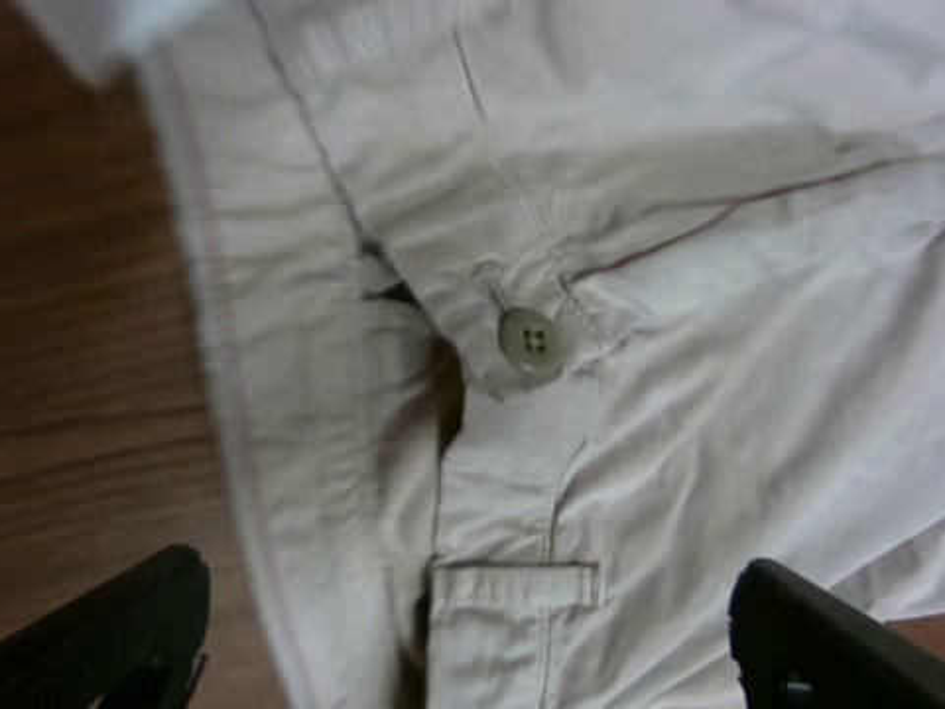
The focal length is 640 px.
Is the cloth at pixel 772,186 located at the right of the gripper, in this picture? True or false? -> True
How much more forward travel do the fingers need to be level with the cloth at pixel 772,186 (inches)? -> 5.2 in
